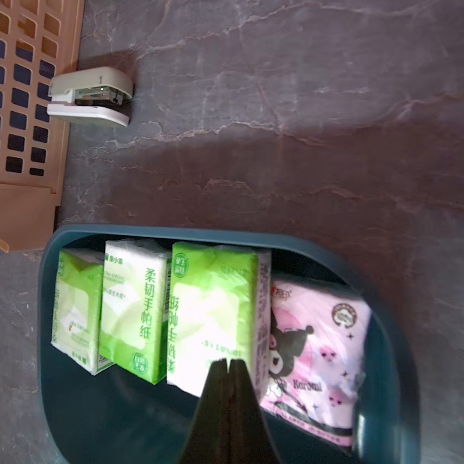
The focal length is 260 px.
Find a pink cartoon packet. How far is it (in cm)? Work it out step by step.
Location: (320, 314)
Opposite edges: (269, 356), (362, 366)
Size in the image = sqrt((362 - 269)^2 + (366 - 356)^2) = 94 px
Actual size: about 4.5 cm
Distance = focal length * actual size / size in the image = 260 * 4.5 / 94 = 12.4 cm
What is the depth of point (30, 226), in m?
0.29
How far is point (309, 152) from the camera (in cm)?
16.3
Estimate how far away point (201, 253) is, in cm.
13.5
